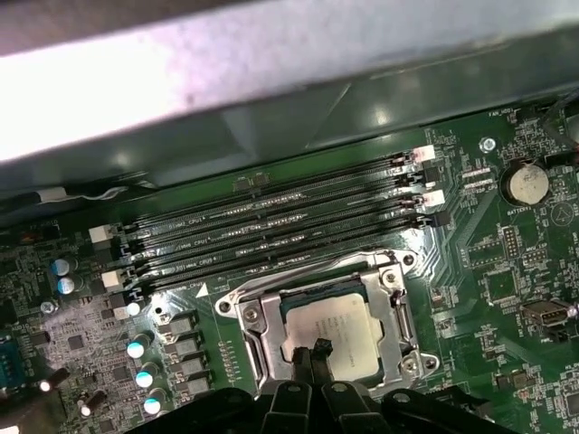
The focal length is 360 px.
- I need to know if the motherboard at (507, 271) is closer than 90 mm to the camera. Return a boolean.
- False
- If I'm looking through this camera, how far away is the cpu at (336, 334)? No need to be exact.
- ~174 mm
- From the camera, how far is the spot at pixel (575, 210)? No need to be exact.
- ~185 mm
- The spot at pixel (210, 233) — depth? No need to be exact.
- ~174 mm
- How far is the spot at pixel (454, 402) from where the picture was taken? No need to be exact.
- ~181 mm
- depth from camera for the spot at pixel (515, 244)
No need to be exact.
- ~184 mm
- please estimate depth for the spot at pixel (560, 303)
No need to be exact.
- ~179 mm
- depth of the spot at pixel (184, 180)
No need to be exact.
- ~172 mm
